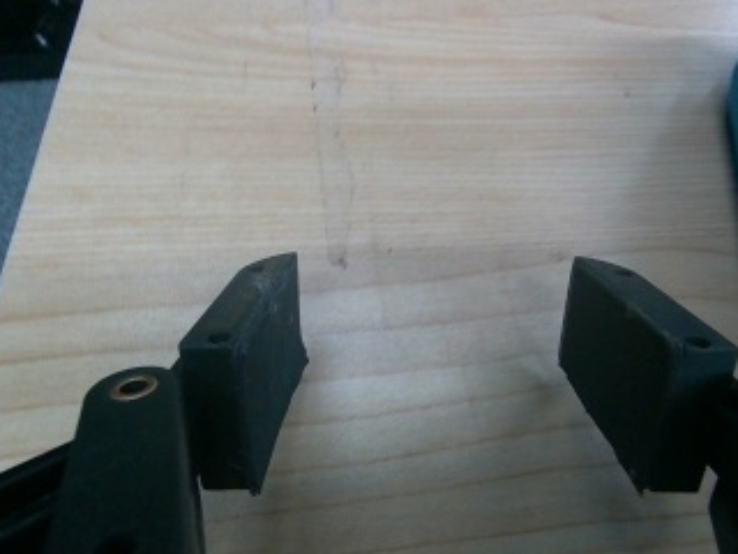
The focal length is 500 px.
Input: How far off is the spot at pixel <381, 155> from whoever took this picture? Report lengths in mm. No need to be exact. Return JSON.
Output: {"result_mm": 142}
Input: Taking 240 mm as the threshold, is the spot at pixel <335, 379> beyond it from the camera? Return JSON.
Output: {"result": false}
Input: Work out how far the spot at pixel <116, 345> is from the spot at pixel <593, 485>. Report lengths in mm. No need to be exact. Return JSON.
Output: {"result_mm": 107}
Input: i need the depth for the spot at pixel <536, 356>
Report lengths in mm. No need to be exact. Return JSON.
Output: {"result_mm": 113}
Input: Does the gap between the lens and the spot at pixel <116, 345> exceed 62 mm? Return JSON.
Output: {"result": true}
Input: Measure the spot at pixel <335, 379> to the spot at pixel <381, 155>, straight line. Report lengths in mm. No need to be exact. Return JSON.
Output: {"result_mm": 66}
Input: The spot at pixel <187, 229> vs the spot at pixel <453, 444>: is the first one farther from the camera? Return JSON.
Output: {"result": true}
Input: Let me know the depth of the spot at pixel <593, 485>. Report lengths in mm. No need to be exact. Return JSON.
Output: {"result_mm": 99}
